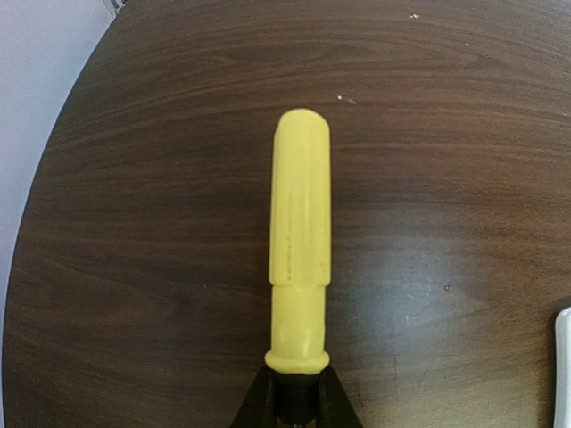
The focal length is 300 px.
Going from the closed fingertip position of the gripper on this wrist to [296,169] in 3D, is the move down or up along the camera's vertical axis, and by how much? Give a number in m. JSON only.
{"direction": "up", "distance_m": 0.068}

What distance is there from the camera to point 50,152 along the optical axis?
0.712ft

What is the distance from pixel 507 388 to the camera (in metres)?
0.120

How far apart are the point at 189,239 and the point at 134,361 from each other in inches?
3.23

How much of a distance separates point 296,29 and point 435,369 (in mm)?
274

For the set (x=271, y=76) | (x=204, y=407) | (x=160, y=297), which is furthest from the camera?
(x=271, y=76)

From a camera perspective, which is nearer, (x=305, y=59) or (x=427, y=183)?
(x=427, y=183)

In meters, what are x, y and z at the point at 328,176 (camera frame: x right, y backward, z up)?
(0.011, -0.091, 0.014)

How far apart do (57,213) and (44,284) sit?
0.190 feet

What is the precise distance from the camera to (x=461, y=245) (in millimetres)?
151

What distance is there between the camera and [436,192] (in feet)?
0.535

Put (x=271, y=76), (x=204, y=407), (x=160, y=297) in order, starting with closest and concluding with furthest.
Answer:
1. (x=204, y=407)
2. (x=160, y=297)
3. (x=271, y=76)

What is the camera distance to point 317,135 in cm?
9.0

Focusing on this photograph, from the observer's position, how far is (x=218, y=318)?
15.2 centimetres

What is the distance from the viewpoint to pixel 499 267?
0.144 m

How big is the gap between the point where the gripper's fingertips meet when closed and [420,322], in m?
0.080

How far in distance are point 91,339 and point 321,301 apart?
0.163 metres

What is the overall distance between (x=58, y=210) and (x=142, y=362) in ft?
0.467

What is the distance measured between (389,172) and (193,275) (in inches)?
5.07

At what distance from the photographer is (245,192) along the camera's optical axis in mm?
176

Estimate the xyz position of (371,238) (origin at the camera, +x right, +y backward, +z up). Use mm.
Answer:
(43, -158, -9)

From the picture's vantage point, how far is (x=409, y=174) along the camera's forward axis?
0.554ft

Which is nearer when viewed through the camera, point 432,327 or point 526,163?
point 432,327

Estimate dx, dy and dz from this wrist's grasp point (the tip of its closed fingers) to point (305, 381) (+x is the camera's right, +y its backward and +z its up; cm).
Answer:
(0.3, 1.6, 0.8)

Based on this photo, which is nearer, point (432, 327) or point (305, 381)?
point (305, 381)

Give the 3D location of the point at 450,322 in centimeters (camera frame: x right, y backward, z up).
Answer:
(8.3, -13.8, -5.3)

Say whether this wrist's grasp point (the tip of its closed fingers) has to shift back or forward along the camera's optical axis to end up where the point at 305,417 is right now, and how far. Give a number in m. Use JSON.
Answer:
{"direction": "back", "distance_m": 0.018}
